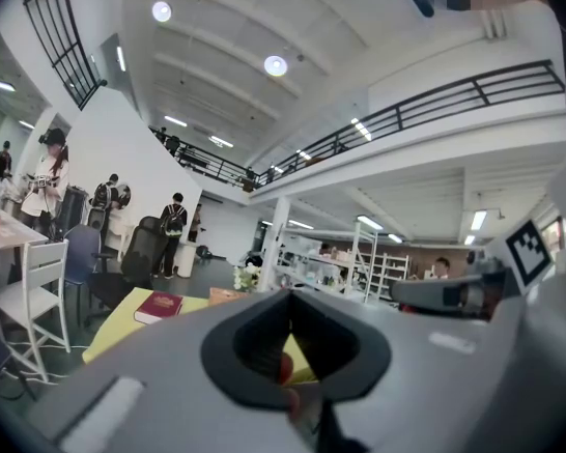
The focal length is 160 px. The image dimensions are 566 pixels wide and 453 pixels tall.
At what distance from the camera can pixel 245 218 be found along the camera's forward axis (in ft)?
22.14

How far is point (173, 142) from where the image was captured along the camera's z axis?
4.26 m

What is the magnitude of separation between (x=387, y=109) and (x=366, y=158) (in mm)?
1033

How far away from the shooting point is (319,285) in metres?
2.31

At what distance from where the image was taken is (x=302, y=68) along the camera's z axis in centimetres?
338.7

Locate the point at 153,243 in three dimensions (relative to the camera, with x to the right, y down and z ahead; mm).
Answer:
(-1319, 195, 1349)

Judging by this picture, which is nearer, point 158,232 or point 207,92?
point 158,232

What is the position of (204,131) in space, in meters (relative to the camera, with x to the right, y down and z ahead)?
(-3.984, -4.719, 6.539)

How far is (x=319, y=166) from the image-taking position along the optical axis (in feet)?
8.61

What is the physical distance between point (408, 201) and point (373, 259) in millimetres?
1793

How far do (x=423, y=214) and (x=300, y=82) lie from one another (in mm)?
5439

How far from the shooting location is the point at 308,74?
11.572 ft

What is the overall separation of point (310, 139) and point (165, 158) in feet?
18.49

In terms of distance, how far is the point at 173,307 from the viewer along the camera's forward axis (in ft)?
2.18

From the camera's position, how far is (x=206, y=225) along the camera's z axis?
5.82 meters

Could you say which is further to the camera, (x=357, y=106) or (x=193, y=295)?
(x=357, y=106)

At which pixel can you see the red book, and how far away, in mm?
[159, 307], 626 mm

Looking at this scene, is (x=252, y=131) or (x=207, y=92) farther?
(x=252, y=131)
